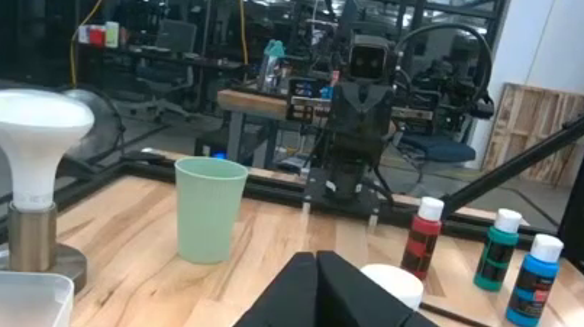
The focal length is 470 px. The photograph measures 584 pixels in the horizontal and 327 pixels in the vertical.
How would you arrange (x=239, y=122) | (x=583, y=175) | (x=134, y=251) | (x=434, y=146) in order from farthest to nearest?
1. (x=434, y=146)
2. (x=239, y=122)
3. (x=583, y=175)
4. (x=134, y=251)

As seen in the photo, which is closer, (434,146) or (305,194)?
(305,194)

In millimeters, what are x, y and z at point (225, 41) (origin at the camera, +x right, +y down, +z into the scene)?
(-632, -1147, 4477)

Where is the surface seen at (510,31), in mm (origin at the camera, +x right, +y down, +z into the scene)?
(1947, -1176, 4292)

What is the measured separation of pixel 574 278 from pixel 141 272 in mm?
586

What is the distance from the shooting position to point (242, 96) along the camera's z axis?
6.467ft

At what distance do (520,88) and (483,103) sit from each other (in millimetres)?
2944

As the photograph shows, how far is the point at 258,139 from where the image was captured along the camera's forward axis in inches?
113.13

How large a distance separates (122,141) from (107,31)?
113.0 cm

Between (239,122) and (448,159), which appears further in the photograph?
(448,159)

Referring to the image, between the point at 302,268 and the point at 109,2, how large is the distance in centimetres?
503.6

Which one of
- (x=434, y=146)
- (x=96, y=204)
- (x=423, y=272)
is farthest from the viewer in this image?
(x=434, y=146)

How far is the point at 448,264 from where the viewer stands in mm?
637

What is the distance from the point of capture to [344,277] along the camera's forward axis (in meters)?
0.088

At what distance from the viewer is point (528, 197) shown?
4139 mm

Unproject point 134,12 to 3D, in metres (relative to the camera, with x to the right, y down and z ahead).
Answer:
(-1.519, -1.449, 4.536)

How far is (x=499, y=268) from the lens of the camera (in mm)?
572

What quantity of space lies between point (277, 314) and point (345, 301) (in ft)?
0.044

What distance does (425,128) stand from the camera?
61.8 cm

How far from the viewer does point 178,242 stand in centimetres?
53.1

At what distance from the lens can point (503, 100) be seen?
4.441 m

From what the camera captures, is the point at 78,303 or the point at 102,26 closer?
the point at 78,303

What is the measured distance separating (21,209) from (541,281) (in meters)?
0.512
